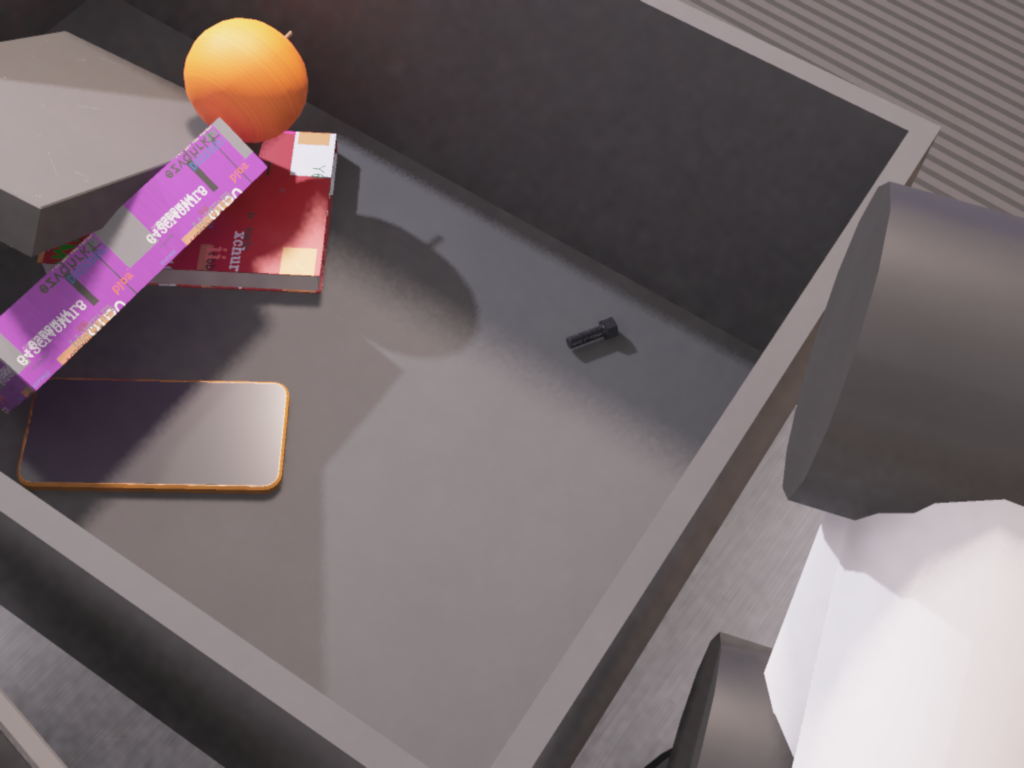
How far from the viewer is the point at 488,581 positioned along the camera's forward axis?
2.295 ft

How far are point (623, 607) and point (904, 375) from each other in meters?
0.154

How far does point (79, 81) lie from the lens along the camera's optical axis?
764 millimetres

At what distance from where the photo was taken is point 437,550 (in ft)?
2.321

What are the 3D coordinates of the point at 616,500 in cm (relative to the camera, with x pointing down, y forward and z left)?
(6.8, 73.1, -6.1)

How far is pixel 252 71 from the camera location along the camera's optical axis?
28.48 inches

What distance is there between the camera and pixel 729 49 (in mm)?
628

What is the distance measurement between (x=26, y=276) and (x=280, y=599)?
10.91 inches

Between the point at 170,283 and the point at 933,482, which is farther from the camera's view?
the point at 170,283

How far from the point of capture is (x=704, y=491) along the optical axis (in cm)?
49.3

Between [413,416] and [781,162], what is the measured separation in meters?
0.260

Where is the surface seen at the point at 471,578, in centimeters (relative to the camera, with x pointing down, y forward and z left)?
(10.9, 70.0, 2.3)

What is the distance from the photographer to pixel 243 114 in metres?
0.733

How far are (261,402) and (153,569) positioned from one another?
0.379 ft

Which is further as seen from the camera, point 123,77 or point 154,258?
point 123,77

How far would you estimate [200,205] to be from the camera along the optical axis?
70.6cm

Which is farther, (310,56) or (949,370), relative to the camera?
(310,56)
